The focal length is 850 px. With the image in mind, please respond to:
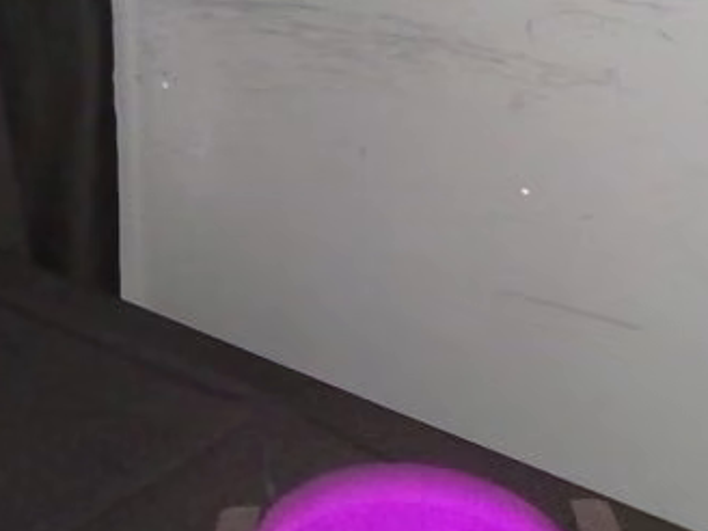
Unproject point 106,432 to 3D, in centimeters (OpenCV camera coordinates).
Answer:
(-11.8, 8.0, 40.4)

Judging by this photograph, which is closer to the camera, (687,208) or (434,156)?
(687,208)

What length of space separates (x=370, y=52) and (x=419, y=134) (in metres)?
0.082

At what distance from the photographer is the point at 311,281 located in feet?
2.703

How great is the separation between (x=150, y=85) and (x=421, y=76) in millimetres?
318

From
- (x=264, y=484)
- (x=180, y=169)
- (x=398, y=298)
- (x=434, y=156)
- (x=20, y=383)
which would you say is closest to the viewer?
(x=264, y=484)

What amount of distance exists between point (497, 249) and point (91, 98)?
0.438m

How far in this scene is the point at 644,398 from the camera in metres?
0.664

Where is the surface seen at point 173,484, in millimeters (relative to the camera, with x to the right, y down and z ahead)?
(-79, 96, 370)

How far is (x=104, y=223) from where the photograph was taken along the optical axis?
2.968ft

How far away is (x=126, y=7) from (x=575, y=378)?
56.8cm

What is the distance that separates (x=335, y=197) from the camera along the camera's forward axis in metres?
0.780

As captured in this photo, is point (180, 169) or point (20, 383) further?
point (180, 169)

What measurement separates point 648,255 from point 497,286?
0.424ft

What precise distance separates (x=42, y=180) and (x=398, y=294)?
390 mm

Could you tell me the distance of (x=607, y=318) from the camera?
0.664 m

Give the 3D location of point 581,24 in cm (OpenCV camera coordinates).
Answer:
(16.5, -17.5, 61.7)

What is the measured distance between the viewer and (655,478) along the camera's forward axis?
2.223ft

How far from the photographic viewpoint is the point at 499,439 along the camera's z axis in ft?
2.468

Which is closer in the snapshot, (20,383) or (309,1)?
(20,383)

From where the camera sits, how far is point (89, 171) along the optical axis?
876 mm

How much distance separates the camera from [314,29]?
0.747 metres

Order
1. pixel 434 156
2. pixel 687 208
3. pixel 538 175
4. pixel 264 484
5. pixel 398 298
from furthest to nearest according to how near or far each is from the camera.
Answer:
pixel 398 298, pixel 434 156, pixel 538 175, pixel 687 208, pixel 264 484
